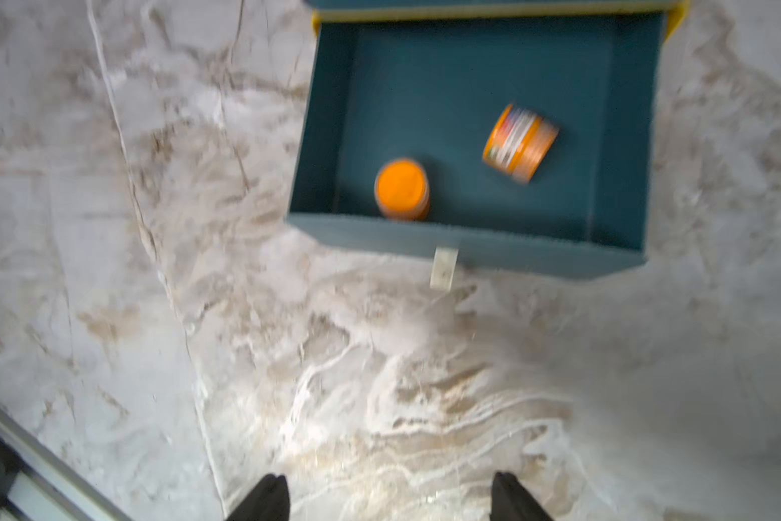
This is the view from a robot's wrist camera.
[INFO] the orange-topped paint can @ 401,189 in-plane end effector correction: right by 0.2 inches, then up by 2.0 inches
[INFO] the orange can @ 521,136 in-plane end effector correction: right by 3.1 inches, then up by 3.1 inches
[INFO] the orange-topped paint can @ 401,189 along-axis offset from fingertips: 6.0 inches
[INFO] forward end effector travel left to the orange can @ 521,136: 6.5 inches
